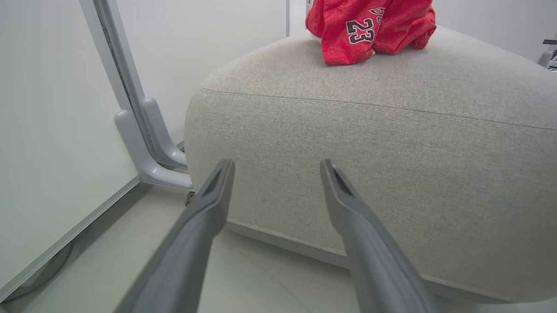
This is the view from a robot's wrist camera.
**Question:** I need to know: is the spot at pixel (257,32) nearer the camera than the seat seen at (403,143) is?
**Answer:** No

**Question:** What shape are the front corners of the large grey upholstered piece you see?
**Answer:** Rounded

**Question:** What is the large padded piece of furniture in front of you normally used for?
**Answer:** It is normally used for sitting on.

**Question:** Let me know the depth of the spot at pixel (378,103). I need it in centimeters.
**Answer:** ~23.5 centimetres

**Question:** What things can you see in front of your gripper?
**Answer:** Grey upholstered seat, red fabric with numbers, white panels, grey metal stand, cable, pale floor

